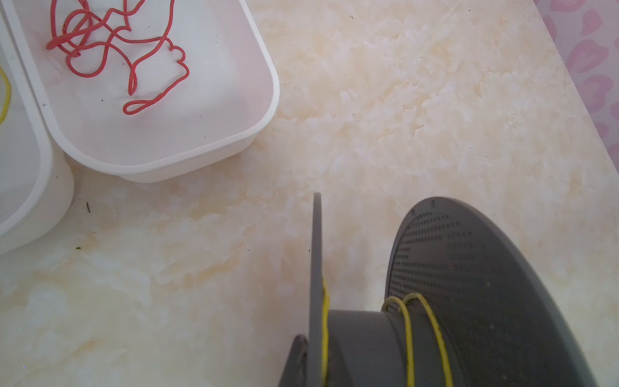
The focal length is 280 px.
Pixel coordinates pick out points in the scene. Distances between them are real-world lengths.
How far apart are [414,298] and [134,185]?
0.240m

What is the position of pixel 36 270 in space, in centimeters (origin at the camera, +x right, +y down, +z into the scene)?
(-20.7, 5.4, 21.7)

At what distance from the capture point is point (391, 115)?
0.354 m

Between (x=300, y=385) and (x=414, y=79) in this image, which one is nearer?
(x=300, y=385)

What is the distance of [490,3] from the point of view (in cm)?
47.7

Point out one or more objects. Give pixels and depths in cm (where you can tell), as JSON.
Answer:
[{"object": "tangled red wire", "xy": [109, 35]}, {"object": "table", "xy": [399, 71], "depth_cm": 37.6}]

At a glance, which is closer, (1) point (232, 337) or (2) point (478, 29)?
(1) point (232, 337)

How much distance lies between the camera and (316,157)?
0.309 metres

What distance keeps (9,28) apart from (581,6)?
0.798 metres

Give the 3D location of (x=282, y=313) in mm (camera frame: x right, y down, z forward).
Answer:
(-25, 103, 260)

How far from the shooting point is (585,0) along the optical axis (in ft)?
1.636

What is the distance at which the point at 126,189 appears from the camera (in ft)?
0.810

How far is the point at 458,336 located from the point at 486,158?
34.3 cm

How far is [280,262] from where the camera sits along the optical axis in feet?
0.887

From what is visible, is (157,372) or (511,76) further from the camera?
(511,76)

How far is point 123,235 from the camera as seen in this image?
239 millimetres

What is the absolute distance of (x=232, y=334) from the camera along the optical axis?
9.63 inches

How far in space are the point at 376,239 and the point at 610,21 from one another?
582 millimetres
